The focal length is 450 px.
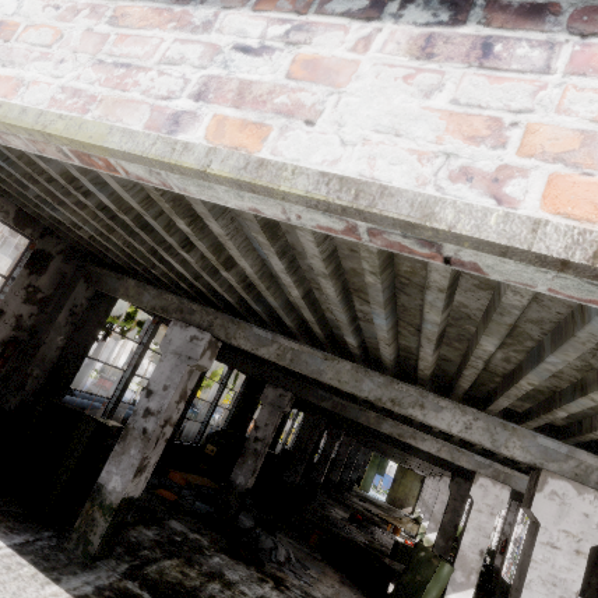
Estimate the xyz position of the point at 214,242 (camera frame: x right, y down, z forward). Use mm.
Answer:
(-976, -646, 5074)

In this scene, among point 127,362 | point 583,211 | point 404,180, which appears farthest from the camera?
point 127,362

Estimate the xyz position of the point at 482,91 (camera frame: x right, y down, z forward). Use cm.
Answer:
(63, -72, 159)

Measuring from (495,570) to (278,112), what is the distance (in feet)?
79.9

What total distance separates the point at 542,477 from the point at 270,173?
594cm

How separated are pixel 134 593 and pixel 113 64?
7133 mm

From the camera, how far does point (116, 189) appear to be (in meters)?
4.40

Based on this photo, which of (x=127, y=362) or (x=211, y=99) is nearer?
(x=211, y=99)

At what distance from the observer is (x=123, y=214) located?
16.9 ft

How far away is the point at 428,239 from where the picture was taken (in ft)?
5.16

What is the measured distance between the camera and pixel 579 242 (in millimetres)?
1318

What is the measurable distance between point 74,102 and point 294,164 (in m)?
1.20

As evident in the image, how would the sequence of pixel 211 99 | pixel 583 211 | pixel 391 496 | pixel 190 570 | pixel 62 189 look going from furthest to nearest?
pixel 391 496, pixel 190 570, pixel 62 189, pixel 211 99, pixel 583 211

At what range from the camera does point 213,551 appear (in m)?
9.59

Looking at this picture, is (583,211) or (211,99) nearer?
(583,211)

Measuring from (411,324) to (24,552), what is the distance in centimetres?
619

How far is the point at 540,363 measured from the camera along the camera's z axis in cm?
407

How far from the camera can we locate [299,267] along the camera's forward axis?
4.79m

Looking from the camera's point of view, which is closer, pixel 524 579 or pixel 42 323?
pixel 524 579

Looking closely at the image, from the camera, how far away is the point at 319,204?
1601mm

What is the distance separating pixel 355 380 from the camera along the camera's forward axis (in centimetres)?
685

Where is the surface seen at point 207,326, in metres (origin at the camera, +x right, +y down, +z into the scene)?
(-1.62, 0.48, 7.75)

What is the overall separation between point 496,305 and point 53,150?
3.06m
